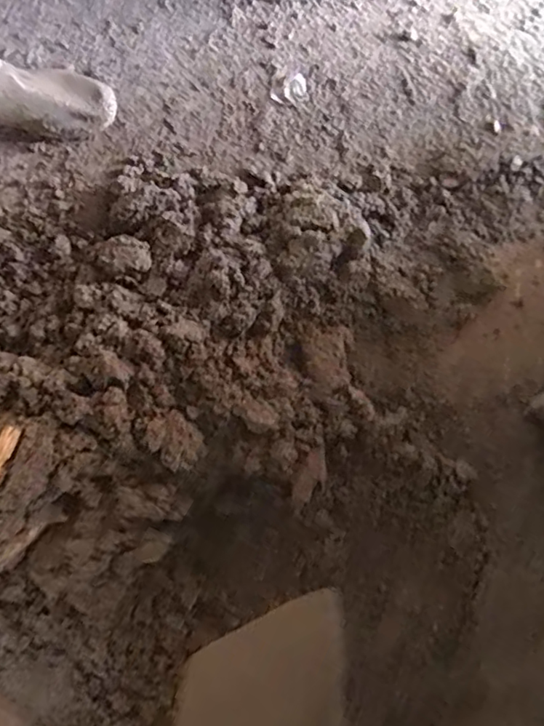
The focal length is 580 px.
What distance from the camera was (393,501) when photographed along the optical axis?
0.785 m

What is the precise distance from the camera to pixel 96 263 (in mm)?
766

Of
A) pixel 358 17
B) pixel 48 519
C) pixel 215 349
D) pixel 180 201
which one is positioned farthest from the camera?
pixel 358 17

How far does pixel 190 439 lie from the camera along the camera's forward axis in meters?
0.686

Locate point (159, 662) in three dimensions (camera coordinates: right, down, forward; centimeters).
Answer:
(-12.9, 34.1, 69.1)

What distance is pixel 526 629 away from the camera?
72.2 centimetres

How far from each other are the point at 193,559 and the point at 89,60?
0.750m

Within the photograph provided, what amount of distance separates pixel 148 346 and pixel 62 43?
542 mm

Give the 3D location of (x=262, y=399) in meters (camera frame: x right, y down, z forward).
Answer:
(-0.012, 0.043, 0.717)

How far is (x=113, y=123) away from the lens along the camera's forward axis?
2.777 ft

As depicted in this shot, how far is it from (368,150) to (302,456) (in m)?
0.480

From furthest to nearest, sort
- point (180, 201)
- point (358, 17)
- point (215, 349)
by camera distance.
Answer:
point (358, 17)
point (180, 201)
point (215, 349)

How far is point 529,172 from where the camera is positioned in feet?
2.872

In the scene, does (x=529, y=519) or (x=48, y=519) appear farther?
(x=529, y=519)

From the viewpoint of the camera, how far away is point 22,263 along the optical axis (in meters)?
0.796

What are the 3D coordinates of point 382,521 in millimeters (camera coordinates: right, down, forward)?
(144, 206, 782)

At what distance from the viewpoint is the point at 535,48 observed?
36.61 inches

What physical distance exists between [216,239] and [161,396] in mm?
223

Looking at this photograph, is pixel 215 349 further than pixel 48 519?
Yes

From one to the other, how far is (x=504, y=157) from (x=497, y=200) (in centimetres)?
6.7

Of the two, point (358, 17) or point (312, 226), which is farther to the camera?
point (358, 17)

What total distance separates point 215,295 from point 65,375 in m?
0.207

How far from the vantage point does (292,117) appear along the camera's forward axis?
0.876 meters
